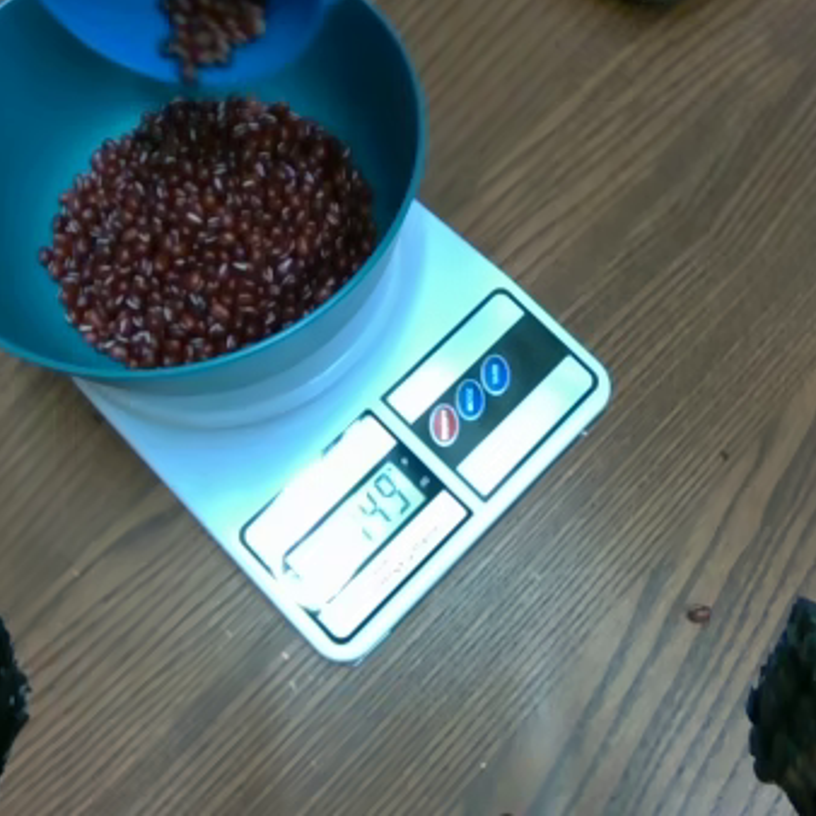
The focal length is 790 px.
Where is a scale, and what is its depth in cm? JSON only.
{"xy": [348, 467], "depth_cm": 29.3}
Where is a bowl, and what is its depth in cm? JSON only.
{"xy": [27, 100], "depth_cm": 28.9}
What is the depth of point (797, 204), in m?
0.350
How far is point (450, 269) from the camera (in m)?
0.318
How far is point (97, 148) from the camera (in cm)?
31.4
